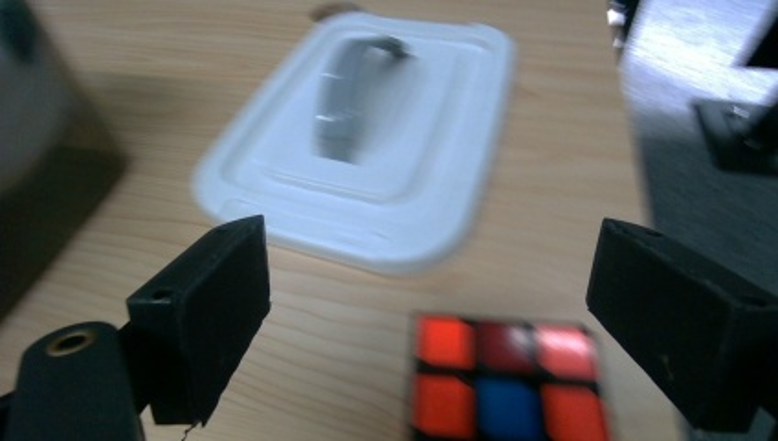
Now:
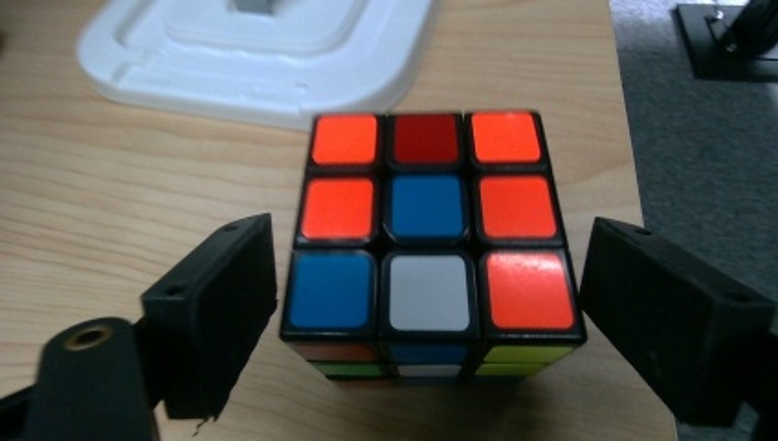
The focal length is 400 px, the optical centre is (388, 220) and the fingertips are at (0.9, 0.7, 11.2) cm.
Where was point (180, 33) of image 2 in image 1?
[276, 174]
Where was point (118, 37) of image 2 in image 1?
[226, 174]
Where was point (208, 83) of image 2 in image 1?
[299, 224]
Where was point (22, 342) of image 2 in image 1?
out of view
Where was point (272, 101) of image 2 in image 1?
[354, 247]
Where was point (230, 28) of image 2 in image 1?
[316, 173]
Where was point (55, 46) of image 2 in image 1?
[175, 173]
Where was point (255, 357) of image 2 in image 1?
out of view
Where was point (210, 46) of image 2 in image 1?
[299, 187]
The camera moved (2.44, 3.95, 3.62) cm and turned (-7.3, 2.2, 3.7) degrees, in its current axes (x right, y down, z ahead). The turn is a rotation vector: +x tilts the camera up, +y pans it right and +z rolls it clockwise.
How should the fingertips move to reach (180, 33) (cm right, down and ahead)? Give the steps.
Match in image 1: (276, 174)
Lens distortion: small
Corrected for the turn = (276, 174) rotated by (7.3, -2.2, -3.7) degrees = (252, 129)
Parallax in y = 129 - 33 = 96 px
Pixels from centre = 129 - 220 = -91 px
Depth = (focal length * move down - pixels from centre * move ahead) / parallax = (400 * 3.95 - (-91) * 3.62) / 96 = (1580 - (-329.42)) / 96 = 1909.42 / 96 = 19.9 cm
Right of the camera = (x - centre x) * depth / focal length = (180 - 388) * 19.9 / 400 = -10.3 cm
Down from the camera = (y - centre y) * depth / focal length = (33 - 220) * 19.9 / 400 = -9.3 cm
Offset = (right, down, depth) - fingertips = (-10.3, -9.3, 19.9) - (0.9, 0.7, 11.2) = (-11.2, -10.0, 8.7) cm
Between the fingers? no
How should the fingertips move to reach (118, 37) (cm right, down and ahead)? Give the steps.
Match in image 1: (226, 174)
Lens distortion: small
Corrected for the turn = (226, 174) rotated by (7.3, -2.2, -3.7) degrees = (200, 132)
Parallax in y = 132 - 37 = 95 px
Pixels from centre = 132 - 220 = -88 px
Depth = (focal length * move down - pixels from centre * move ahead) / parallax = (400 * 3.95 - (-88) * 3.62) / 95 = (1580 - (-318.56)) / 95 = 1898.56 / 95 = 20.0 cm
Right of the camera = (x - centre x) * depth / focal length = (118 - 388) * 20.0 / 400 = -13.5 cm
Down from the camera = (y - centre y) * depth / focal length = (37 - 220) * 20.0 / 400 = -9.2 cm
Offset = (right, down, depth) - fingertips = (-13.5, -9.2, 20.0) - (0.9, 0.7, 11.2) = (-14.4, -9.9, 8.8) cm
Between the fingers? no
